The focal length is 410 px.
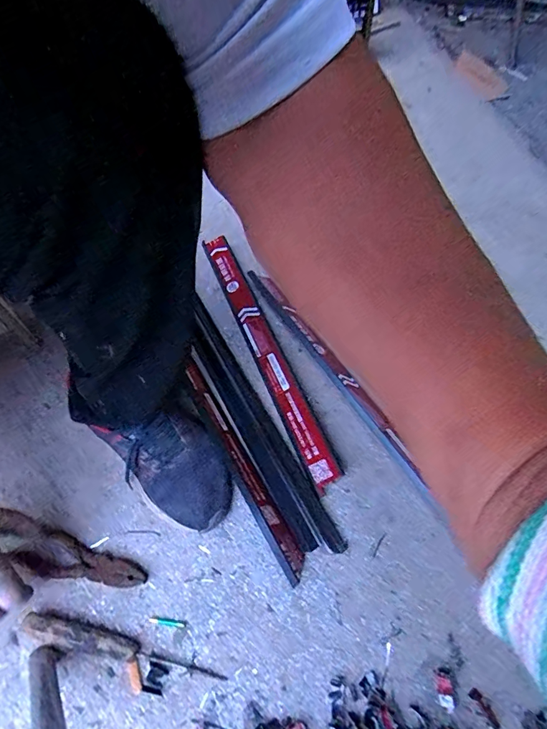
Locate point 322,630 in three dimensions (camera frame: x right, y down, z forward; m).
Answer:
(0.056, 0.304, 0.465)

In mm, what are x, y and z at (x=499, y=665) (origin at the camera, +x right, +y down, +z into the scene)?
(248, 329, 446)

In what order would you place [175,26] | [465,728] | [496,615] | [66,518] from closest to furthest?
[496,615] → [175,26] → [465,728] → [66,518]

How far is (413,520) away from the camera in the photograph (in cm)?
52.8

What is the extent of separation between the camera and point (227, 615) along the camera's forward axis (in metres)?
0.47

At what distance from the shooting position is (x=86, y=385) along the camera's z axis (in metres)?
0.41

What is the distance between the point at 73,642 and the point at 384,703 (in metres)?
0.34

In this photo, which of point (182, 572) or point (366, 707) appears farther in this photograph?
point (182, 572)

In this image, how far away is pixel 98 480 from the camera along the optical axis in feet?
1.82

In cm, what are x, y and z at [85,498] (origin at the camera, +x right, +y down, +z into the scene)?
(-25.0, 17.8, 54.2)

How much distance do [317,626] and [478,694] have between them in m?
0.18

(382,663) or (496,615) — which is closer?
(496,615)

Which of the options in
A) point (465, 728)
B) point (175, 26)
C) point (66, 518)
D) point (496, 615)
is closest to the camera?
point (496, 615)

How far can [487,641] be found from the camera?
453 mm

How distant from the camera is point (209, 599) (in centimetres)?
47.9

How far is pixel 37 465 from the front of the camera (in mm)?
565

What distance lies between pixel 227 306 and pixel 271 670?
0.52 metres

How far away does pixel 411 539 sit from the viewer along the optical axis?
1.697ft

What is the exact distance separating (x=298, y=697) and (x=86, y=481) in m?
0.36

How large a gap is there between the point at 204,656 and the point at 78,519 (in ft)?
0.74

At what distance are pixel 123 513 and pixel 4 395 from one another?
0.911ft

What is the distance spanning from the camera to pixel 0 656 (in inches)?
17.49

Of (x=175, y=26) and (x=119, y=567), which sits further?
(x=119, y=567)
